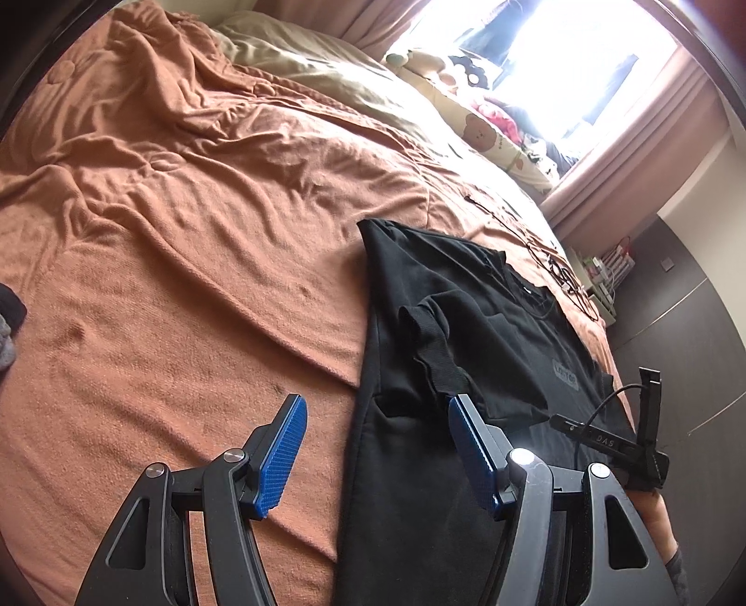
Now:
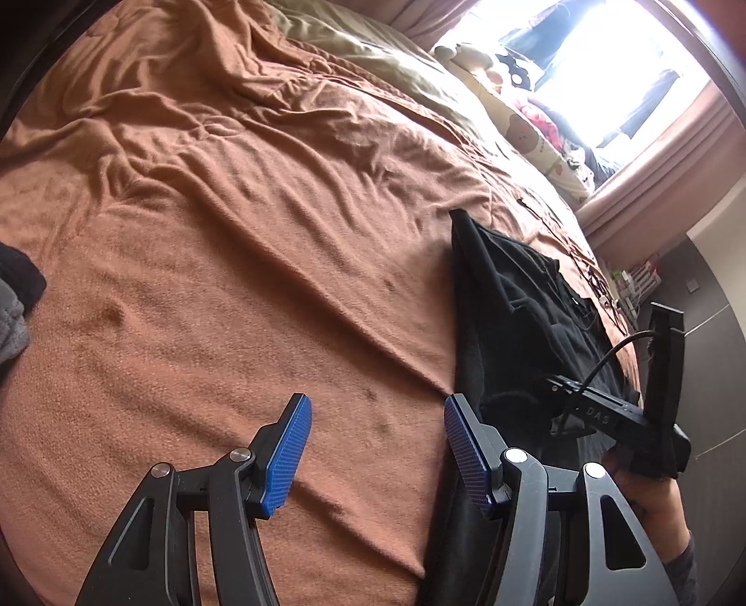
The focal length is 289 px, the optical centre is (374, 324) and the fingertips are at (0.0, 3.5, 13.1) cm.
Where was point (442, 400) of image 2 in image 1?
[352, 392]
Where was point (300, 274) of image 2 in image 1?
[218, 290]
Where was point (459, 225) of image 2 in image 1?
[363, 229]
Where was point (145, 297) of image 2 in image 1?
[99, 317]
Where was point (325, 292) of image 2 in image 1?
[240, 304]
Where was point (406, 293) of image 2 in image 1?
[322, 297]
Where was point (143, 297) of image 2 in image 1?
[98, 317]
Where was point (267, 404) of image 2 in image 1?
[187, 397]
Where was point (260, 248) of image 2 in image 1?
[187, 271]
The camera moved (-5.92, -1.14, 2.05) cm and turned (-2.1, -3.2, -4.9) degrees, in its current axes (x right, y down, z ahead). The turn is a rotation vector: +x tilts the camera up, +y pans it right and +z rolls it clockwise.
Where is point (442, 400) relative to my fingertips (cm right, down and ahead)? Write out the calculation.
In image 1: (352, 392)
Lens distortion: small
Without the rotation = (352, 392) rotated by (2.1, 3.2, 4.9) degrees = (363, 379)
Disparity in x = 363 − 442 = -79 px
Pixels from centre = 363 − 374 = -11 px
Depth = (focal length × move right − pixels from centre × move ahead) ÷ disparity = (289 × (-5.92) − (-11) × 2.05) ÷ (-79) = (-1710.88 − (-22.55)) ÷ (-79) = -1688.33 ÷ (-79) = 21.4 cm
Right of the camera ≈ 5.3 cm
Down from the camera ≈ 5.8 cm
Offset = (right, down, depth) − fingertips = (5.3, 5.8, 21.4) − (0.0, 3.5, 13.1) = (5.3, 2.3, 8.3) cm
Between the fingers? no
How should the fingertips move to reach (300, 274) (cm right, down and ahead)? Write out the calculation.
In image 1: (218, 290)
Lens distortion: too large to triangulate
Estimated depth ≈ 18.4 cm
Right of the camera ≈ -4.9 cm
Down from the camera ≈ -3.3 cm
Offset = (right, down, depth) − fingertips = (-4.9, -3.3, 18.4) − (0.0, 3.5, 13.1) = (-4.9, -6.8, 5.3) cm
Between the fingers? no
